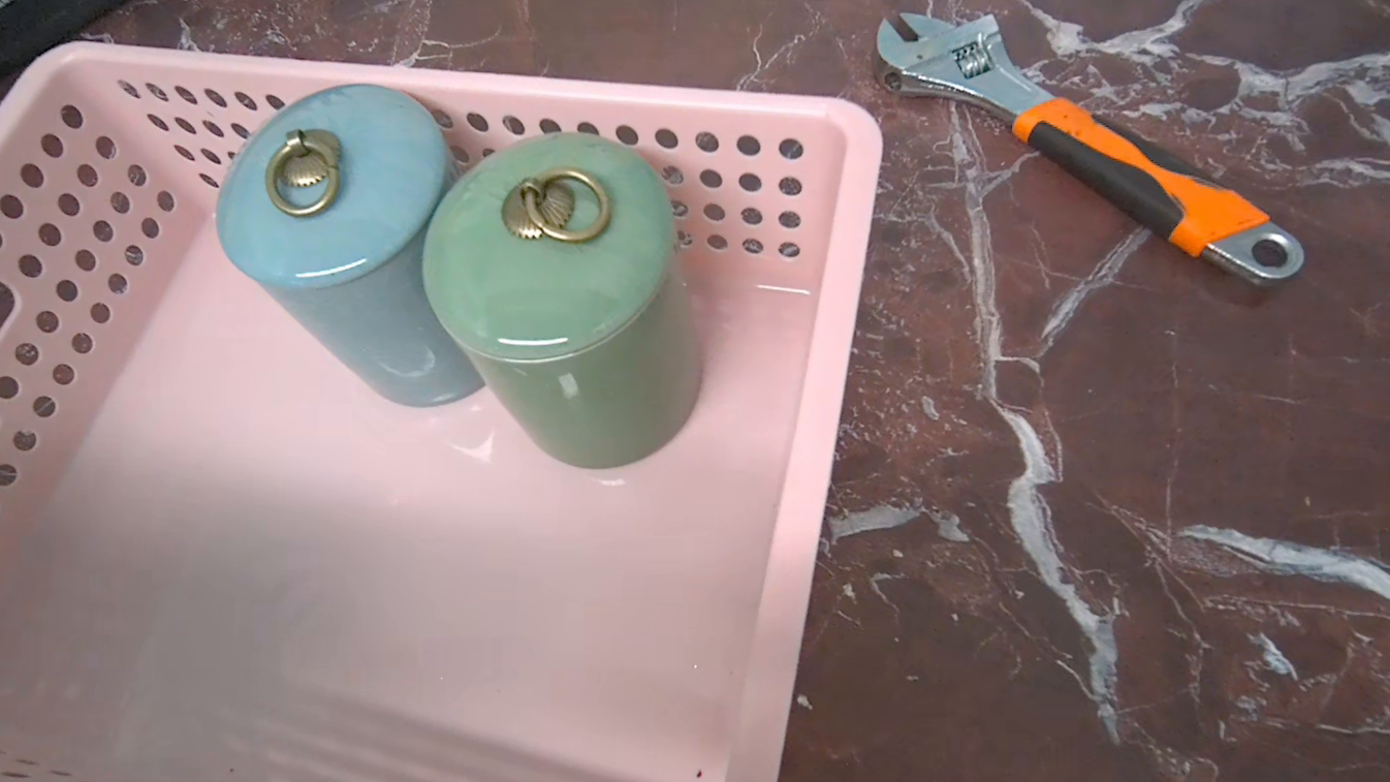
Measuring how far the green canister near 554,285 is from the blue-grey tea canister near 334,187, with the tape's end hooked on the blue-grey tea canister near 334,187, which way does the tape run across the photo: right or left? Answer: right
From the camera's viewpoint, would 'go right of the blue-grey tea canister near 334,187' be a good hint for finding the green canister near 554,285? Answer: yes
